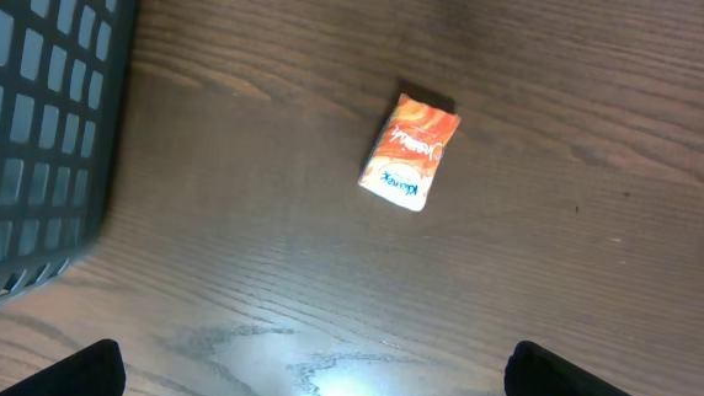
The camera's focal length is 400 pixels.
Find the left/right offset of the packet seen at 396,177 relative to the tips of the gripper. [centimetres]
right: 6.1 centimetres
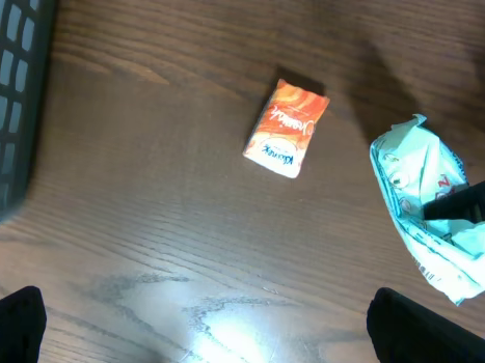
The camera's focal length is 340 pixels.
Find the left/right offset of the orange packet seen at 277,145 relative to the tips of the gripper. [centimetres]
right: 6.2 centimetres
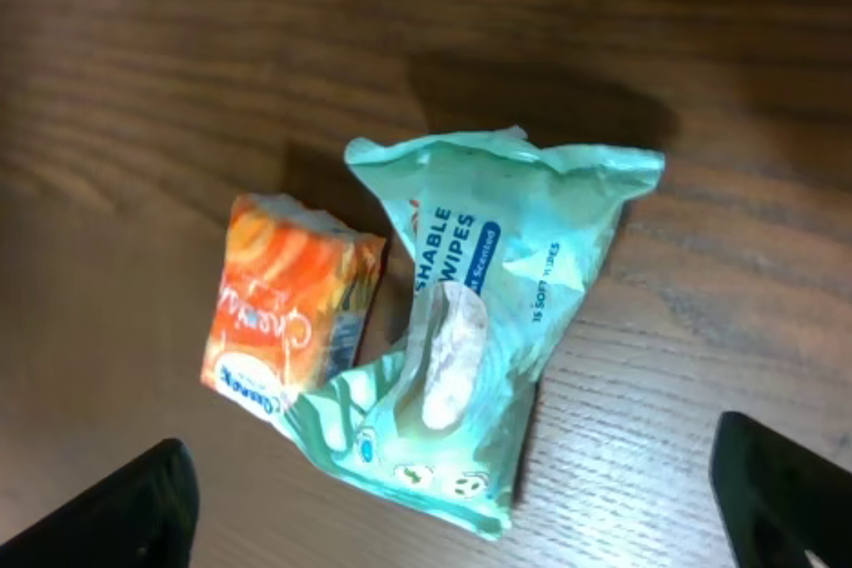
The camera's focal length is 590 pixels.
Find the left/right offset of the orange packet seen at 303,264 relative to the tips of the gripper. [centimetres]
left: 4.2 centimetres
